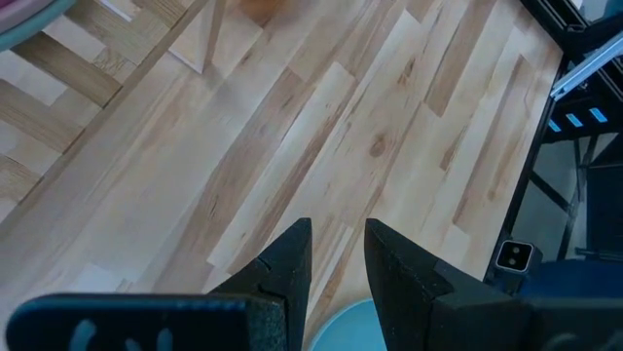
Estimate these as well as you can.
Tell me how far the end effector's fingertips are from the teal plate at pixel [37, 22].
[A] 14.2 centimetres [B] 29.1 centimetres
A
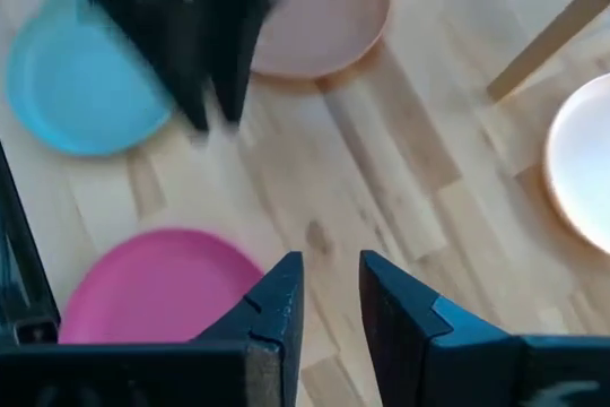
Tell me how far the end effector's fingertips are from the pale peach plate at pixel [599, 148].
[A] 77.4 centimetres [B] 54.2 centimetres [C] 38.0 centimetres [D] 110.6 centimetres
C
